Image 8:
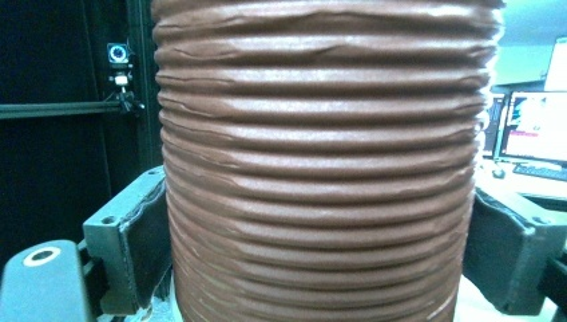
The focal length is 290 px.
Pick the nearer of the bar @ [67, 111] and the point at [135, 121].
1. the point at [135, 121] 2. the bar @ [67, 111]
2
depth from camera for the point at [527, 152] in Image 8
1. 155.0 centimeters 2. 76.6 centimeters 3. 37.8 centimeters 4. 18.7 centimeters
1
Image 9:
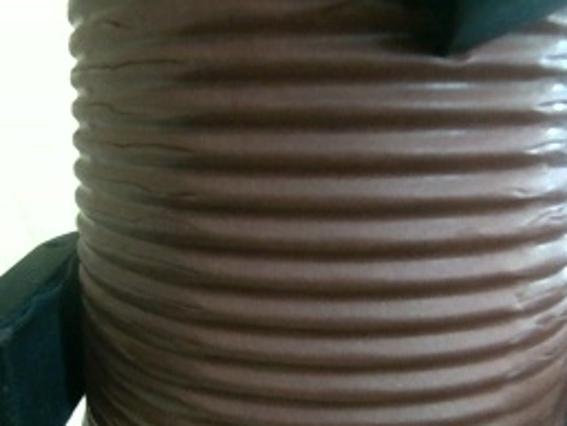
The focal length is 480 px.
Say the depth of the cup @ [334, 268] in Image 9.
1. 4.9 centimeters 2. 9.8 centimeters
1
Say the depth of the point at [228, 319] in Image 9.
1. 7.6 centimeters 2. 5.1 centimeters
2
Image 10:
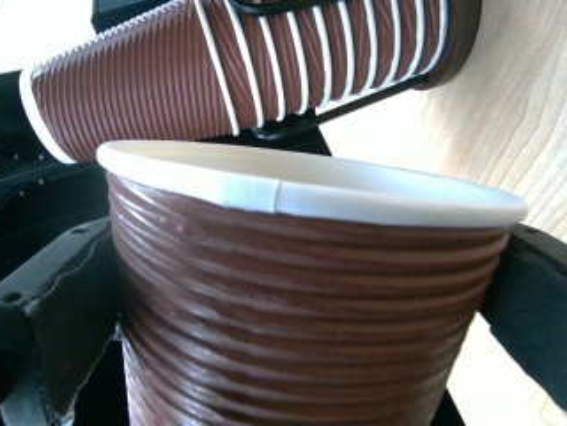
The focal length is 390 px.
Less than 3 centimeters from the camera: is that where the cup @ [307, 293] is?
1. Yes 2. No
2
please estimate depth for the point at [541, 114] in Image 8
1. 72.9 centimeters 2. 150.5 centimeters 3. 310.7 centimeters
2
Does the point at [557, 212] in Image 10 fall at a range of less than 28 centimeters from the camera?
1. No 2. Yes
2
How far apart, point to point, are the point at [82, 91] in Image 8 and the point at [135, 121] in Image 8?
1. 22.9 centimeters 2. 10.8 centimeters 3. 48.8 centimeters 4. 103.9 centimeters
1
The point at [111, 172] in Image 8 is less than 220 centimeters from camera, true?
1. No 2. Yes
2
